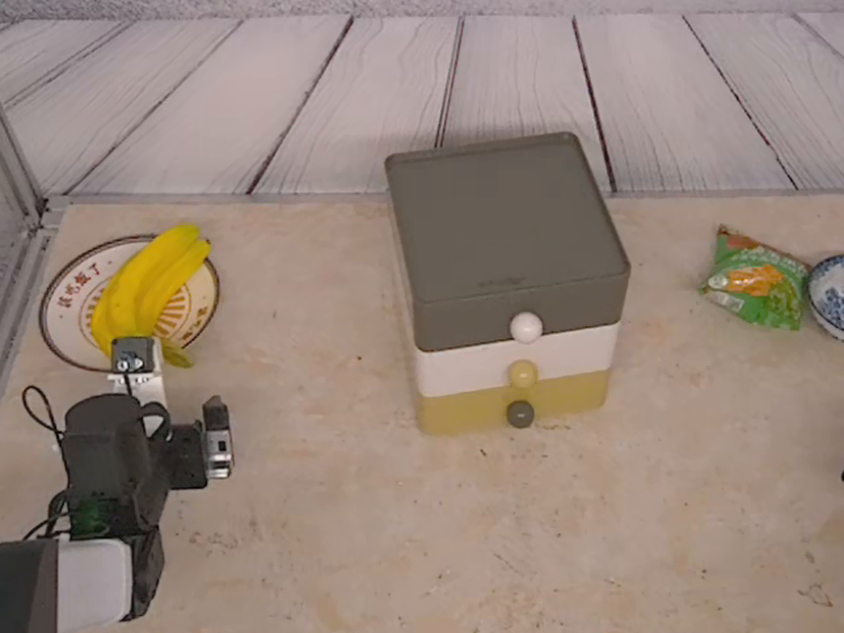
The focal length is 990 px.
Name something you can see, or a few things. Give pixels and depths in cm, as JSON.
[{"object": "yellow bottom drawer", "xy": [523, 405], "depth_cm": 99.8}, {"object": "white middle drawer", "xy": [564, 354], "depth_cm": 94.5}, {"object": "grey top drawer", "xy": [503, 240], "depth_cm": 91.1}, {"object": "three-tier drawer cabinet", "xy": [511, 256], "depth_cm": 89.6}, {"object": "green snack packet", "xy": [756, 282], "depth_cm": 108.3}]
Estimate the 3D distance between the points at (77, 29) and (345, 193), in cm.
36.8
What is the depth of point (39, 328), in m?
1.087
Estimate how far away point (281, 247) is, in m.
1.199
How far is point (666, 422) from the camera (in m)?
1.033
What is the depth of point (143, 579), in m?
0.711
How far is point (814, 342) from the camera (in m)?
1.077
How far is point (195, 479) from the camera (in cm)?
87.5
